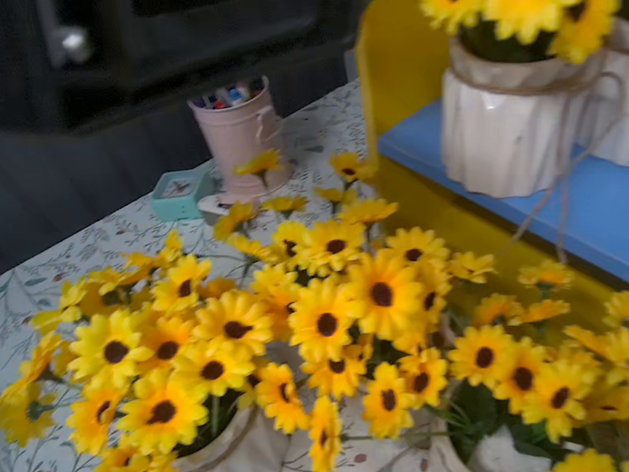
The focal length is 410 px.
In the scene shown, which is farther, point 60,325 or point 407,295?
point 60,325

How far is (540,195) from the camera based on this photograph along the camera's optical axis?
261 mm

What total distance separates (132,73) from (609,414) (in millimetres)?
230

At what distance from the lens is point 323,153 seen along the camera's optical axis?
0.630m

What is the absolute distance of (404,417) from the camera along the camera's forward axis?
0.629 feet

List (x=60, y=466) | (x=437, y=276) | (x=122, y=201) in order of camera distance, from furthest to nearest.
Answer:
(x=122, y=201) → (x=60, y=466) → (x=437, y=276)

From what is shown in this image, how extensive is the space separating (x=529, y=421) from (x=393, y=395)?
0.069 m

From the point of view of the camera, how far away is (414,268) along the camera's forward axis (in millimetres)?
208

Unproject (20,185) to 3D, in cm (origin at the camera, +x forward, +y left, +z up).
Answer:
(58.2, 34.0, 5.1)

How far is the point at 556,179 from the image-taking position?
0.841ft

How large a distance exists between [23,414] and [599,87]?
1.364 ft

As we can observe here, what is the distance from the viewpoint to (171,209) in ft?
1.876

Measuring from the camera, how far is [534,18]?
0.500 ft

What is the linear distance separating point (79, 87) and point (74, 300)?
188 millimetres

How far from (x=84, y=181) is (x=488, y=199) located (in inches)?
21.26

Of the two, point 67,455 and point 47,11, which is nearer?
point 47,11

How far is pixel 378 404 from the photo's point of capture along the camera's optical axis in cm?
21.4

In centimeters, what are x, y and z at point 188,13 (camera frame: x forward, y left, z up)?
(12.0, 3.0, 5.2)

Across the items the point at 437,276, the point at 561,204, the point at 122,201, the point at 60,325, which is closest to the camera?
the point at 437,276

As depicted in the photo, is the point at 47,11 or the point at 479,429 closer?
the point at 47,11

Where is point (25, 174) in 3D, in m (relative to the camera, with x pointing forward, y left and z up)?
(0.582, 0.333, 0.063)

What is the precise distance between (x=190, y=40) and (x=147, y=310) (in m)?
0.176

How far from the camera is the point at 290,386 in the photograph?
215 millimetres
